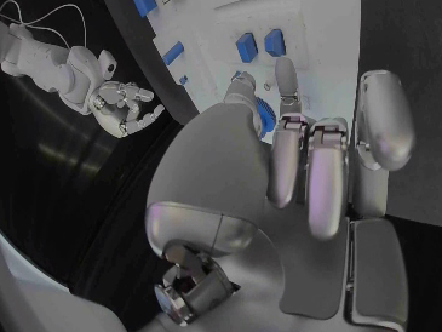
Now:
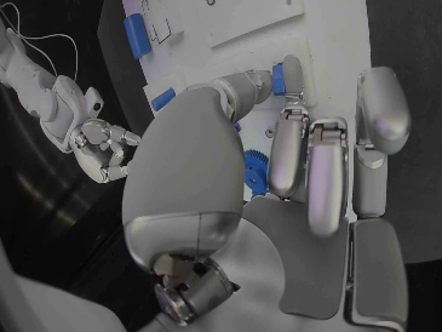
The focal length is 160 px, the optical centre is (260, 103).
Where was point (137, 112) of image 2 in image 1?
[148, 59]
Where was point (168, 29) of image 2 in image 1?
out of view
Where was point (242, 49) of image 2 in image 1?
[242, 11]
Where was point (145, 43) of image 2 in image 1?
[151, 1]
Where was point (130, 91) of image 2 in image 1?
[139, 40]
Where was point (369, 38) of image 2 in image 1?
[362, 16]
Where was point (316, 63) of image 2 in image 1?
[309, 32]
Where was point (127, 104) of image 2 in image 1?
[138, 53]
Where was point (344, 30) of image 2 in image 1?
[336, 6]
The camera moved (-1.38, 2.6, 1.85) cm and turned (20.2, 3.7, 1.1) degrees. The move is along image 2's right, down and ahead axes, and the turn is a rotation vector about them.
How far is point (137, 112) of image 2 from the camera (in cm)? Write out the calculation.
In image 1: (148, 59)
Lens distortion: too large to triangulate
Depth ≈ 38.0 cm
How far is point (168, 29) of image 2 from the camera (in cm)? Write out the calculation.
In image 1: out of view, so can't triangulate
Depth ≈ 17.2 cm
